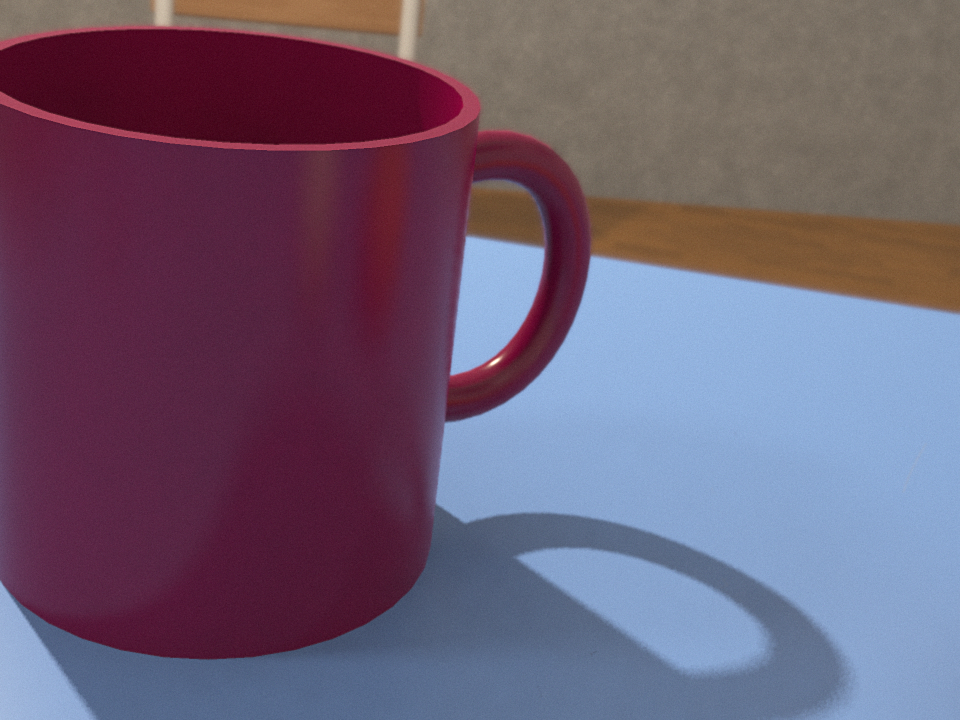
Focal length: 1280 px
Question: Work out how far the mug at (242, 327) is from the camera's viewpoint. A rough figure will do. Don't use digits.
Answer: nineteen centimetres

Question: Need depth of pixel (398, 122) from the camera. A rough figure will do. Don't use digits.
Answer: twenty-five centimetres

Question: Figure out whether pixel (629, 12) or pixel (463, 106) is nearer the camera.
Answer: pixel (463, 106)

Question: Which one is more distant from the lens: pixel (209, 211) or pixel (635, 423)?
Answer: pixel (635, 423)

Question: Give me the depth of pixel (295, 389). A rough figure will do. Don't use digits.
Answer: twenty centimetres

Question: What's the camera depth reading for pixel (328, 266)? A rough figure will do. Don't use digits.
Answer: nineteen centimetres

